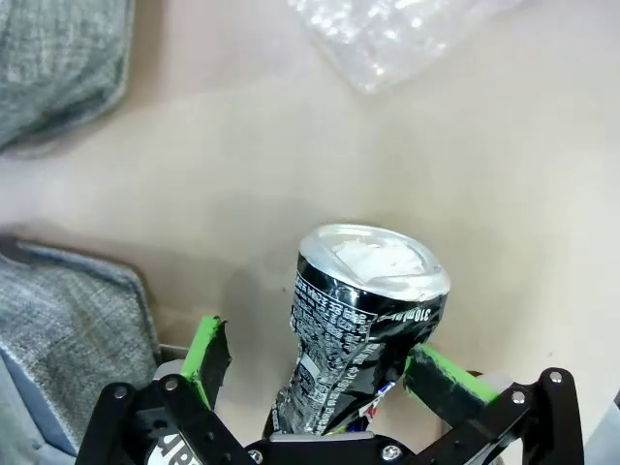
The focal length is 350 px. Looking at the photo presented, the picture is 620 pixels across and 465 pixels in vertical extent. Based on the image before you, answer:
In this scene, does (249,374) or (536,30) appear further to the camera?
(249,374)

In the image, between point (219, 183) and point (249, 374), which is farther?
point (249, 374)

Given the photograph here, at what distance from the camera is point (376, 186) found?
0.147 meters

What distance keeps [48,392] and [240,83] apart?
0.490 feet

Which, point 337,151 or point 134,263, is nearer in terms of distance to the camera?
point 337,151

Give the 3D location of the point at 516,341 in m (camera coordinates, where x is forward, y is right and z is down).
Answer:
(0.166, 0.114, 0.057)

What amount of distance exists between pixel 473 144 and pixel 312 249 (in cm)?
8.6

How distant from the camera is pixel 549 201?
0.140 metres

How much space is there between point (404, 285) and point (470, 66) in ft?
0.320

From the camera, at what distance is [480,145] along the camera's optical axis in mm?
136

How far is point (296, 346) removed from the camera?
0.179 meters

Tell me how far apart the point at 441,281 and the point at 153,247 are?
0.137 meters

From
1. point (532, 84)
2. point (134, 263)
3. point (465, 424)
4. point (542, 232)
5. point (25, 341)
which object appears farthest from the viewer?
point (134, 263)

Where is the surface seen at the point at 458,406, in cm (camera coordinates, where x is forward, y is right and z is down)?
(9.9, 4.8, 5.5)

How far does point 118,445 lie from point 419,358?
10.0 centimetres

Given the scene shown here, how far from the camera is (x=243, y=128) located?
14.5cm

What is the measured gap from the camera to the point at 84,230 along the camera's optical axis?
170 mm

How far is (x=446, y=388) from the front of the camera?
104 mm

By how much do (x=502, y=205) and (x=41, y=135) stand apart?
0.235 metres

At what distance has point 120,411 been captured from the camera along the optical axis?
8.1cm

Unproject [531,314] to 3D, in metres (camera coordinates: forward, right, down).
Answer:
(0.160, 0.118, 0.040)

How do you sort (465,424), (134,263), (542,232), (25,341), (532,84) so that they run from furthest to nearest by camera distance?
(134,263), (542,232), (532,84), (25,341), (465,424)

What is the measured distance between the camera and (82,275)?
152mm
